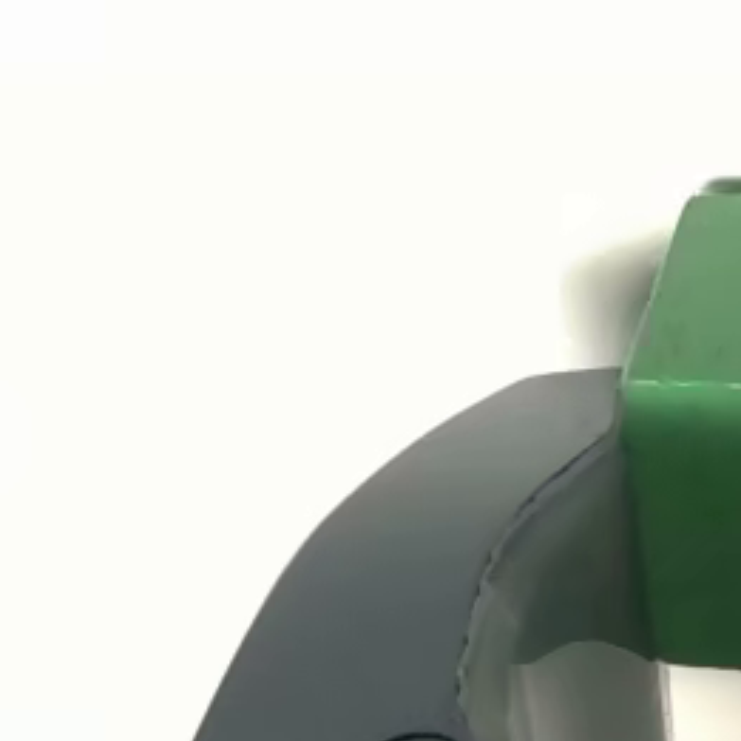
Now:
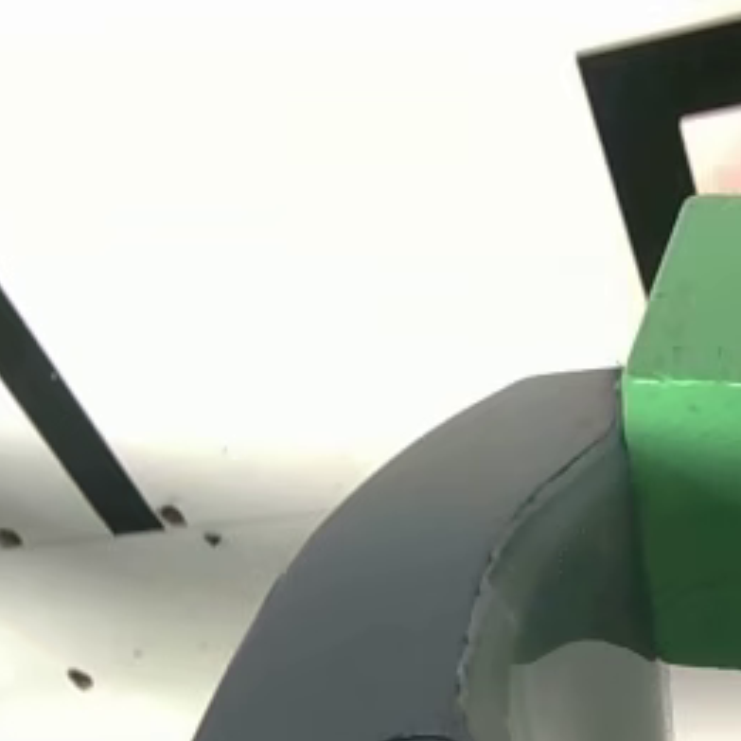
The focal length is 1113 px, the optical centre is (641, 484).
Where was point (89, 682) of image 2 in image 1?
out of view
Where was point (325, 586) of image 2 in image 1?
on the gripper
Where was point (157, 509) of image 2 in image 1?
out of view
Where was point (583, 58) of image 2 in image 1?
out of view
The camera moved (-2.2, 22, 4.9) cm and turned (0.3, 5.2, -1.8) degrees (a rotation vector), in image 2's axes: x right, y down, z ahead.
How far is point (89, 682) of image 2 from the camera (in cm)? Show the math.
Same point in image 1: out of view, so can't triangulate
Depth ~ 39.7 cm
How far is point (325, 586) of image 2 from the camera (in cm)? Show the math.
Same point in image 1: it moves with the camera, so can't triangulate
Depth ~ 9.0 cm
